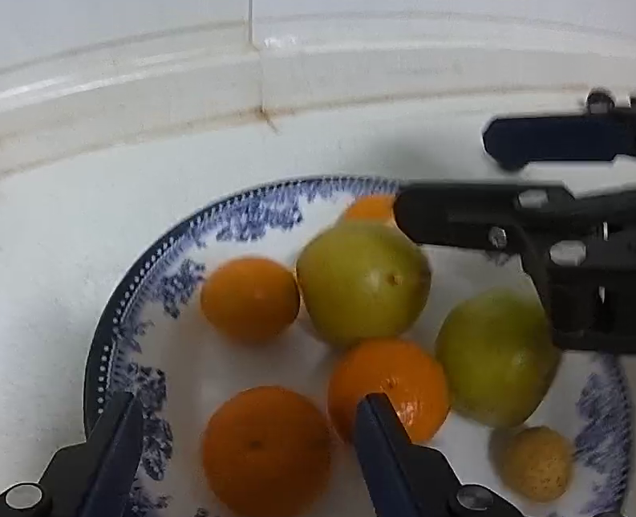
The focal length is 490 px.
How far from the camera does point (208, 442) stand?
0.447 ft

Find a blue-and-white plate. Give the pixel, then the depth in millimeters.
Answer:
(111, 343), 168 millimeters

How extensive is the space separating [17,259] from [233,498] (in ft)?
0.54

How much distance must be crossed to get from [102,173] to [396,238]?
0.588 ft

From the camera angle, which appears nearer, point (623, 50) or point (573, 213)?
point (573, 213)

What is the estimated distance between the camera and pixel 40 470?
0.14 m

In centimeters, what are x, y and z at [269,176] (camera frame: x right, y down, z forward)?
(-2.6, -4.6, 27.2)

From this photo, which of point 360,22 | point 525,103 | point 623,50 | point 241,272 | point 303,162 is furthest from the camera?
point 623,50

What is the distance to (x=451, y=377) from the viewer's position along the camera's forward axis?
0.523ft

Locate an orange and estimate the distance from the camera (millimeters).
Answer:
(267, 452), 129 millimeters

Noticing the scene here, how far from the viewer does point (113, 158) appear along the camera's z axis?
0.894 ft

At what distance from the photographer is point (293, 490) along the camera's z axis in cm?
12.8

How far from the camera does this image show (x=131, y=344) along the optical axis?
0.17 meters

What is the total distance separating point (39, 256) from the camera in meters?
0.21

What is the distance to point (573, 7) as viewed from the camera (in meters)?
0.38

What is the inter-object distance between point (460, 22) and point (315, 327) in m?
0.28

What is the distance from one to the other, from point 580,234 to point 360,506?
0.11 m

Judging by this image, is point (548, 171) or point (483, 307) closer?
point (483, 307)

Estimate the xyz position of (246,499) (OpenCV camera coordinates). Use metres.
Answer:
(-0.019, 0.068, 0.127)
